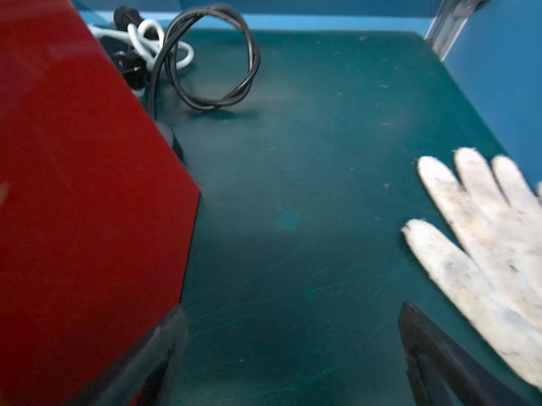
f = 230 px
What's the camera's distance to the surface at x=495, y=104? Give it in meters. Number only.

0.283

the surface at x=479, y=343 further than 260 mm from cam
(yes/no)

No.

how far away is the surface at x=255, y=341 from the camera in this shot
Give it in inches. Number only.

6.0

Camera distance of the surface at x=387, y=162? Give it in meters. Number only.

0.225

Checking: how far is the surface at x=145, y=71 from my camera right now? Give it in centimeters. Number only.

26.0

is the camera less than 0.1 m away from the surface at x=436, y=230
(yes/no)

No.

